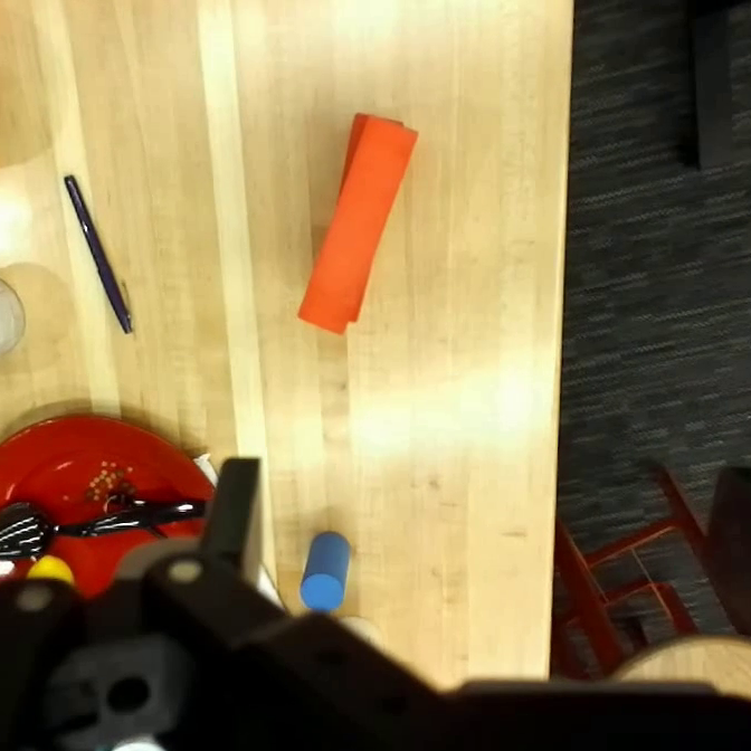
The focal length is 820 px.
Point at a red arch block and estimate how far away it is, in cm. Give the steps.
Position in the image: (360, 224)
Edge pixels: (322, 329), (388, 119)
Size in pixels = √((388 - 322)² + (329 - 119)²) = 220 px
Actual size ≈ 15.1 cm
Distance from the camera = focal length · actual size / size in pixels = 820 · 15.1 / 220 = 56.3 cm
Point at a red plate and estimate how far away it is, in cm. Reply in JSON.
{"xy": [58, 459], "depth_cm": 75.6}
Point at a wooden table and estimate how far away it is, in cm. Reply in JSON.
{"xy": [449, 479], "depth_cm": 74.8}
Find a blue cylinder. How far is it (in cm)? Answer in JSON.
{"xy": [324, 572], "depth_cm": 70.8}
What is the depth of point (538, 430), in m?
0.725
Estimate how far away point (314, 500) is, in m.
0.765
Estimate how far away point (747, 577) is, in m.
0.146
